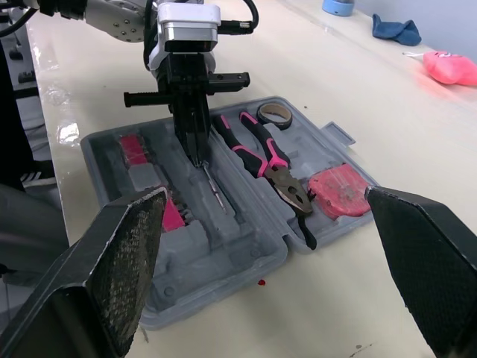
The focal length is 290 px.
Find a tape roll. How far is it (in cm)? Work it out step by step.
Pixel: (267, 112)
Edge pixels: (257, 109), (292, 120)
Apparent size = √((292 - 257)² + (120 - 109)²) = 37 px
True size ≈ 4.3 cm
Depth = focal length · true size / apparent size = 290 · 4.3 / 37 = 33.7 cm
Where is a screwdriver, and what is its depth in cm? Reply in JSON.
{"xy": [204, 163], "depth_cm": 28.9}
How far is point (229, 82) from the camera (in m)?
0.281
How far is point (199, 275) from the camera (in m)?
0.216
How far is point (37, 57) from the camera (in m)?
0.423
